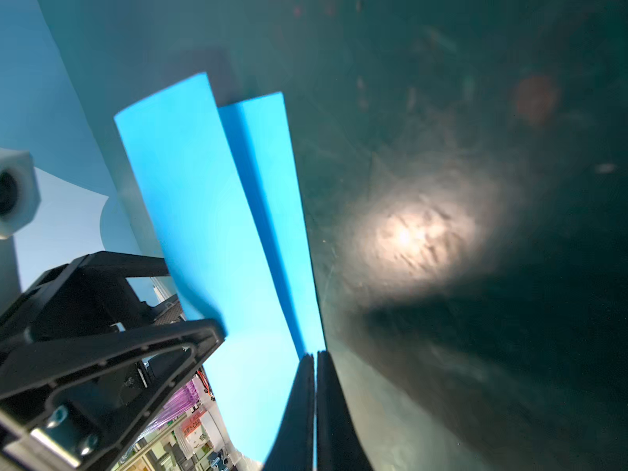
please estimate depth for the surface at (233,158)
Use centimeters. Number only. 9.6
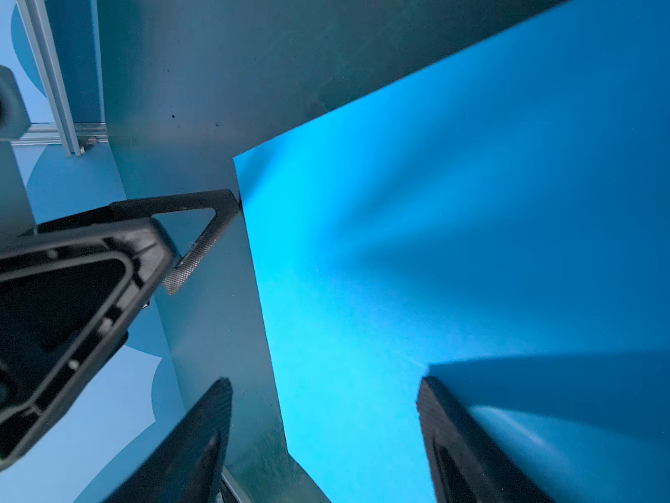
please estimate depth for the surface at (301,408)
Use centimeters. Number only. 16.4
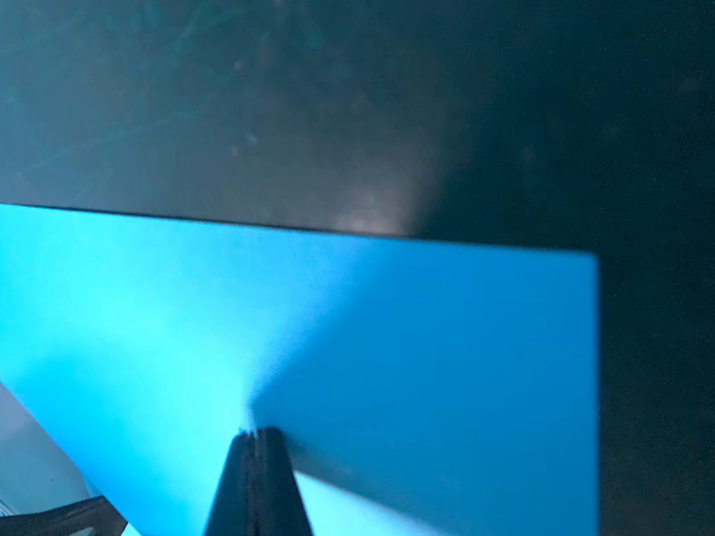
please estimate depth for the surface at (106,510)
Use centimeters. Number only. 19.0
